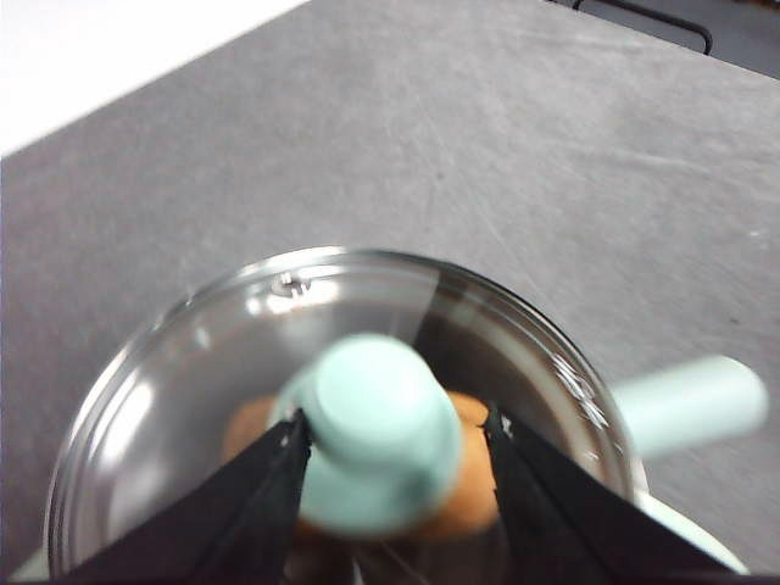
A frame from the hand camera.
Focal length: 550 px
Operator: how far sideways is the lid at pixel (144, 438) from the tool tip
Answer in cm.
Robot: 7.8 cm to the left.
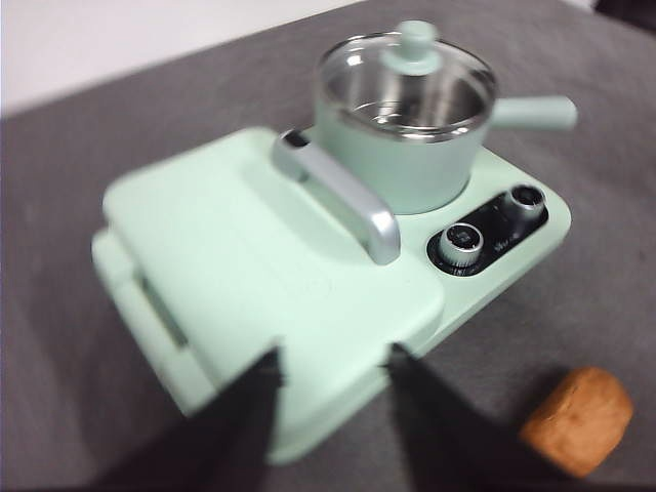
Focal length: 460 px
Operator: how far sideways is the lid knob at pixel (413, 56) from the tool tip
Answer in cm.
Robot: 6.1 cm to the right.
